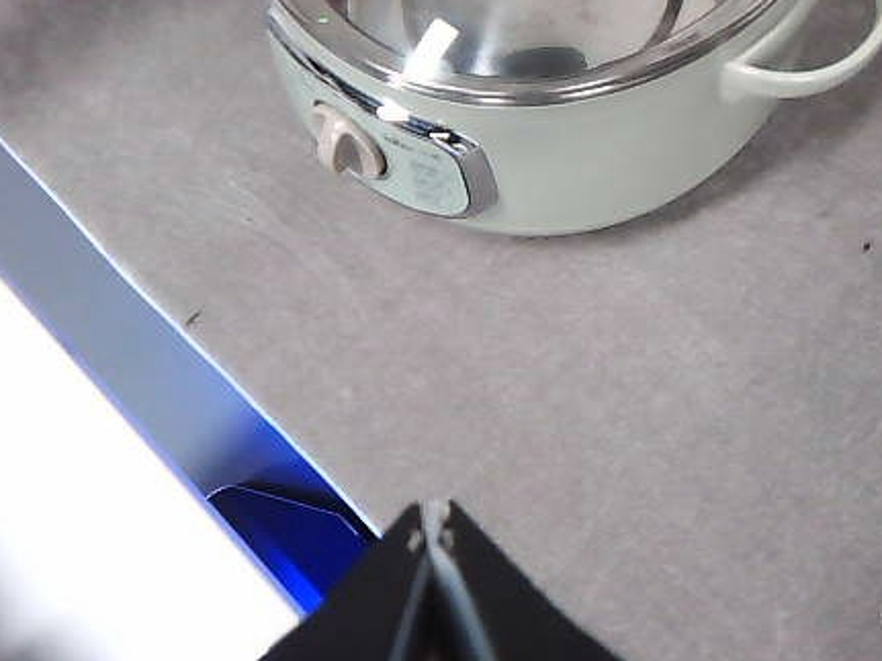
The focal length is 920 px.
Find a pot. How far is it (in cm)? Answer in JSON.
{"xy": [524, 50], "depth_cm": 44.3}
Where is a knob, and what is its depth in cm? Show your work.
Pixel: (346, 148)
Endpoints: (311, 115), (374, 177)
Span in pixels = √((374 - 311)² + (177 - 115)²) = 88 px
True span ≈ 3.6 cm
Distance = focal length × true span / span in pixels = 920 × 3.6 / 88 = 37.6 cm
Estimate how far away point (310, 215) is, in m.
0.477
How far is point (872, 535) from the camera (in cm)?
39.6
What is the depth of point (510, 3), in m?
0.453
